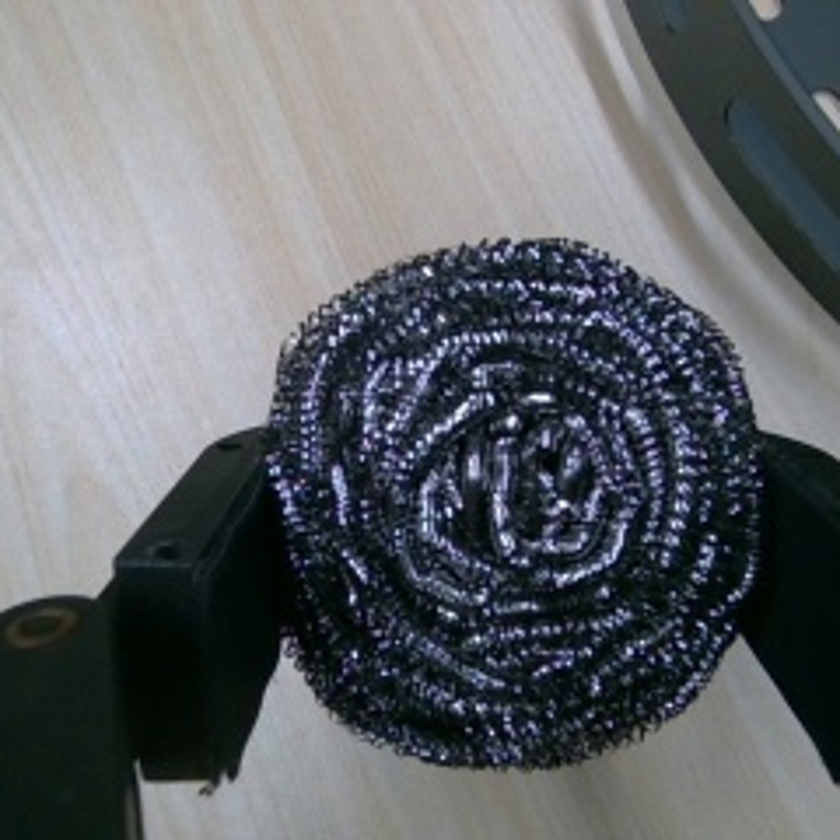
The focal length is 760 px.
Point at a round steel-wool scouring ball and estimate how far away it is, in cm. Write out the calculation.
Location: (512, 449)
Opposite edges: (514, 243), (514, 764)
Size in the image = 764 - 243 = 521 px
Real size ≈ 5.6 cm
Distance = focal length · real size / size in the image = 760 · 5.6 / 521 = 8.2 cm
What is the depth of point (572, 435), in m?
0.080
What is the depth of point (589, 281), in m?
0.081
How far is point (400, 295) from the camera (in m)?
0.083
